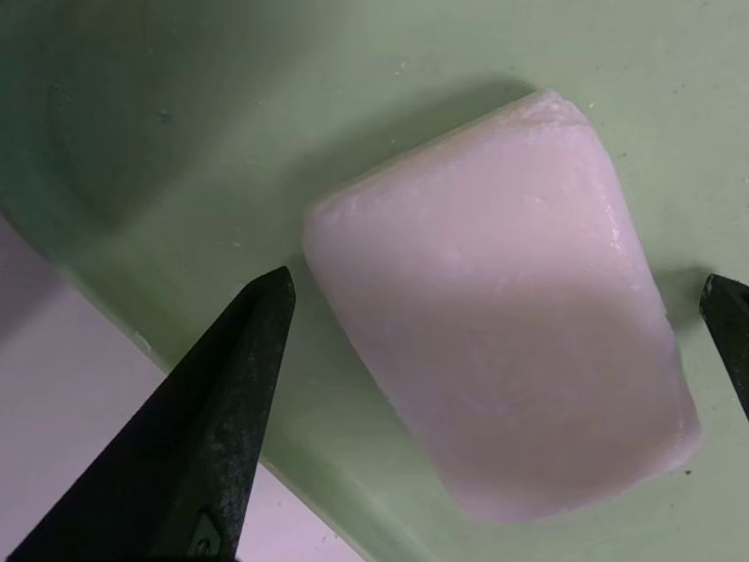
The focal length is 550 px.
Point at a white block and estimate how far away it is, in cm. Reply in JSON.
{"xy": [502, 314], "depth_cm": 10.2}
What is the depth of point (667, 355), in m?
0.106
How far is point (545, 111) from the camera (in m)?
0.090
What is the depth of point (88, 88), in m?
0.113
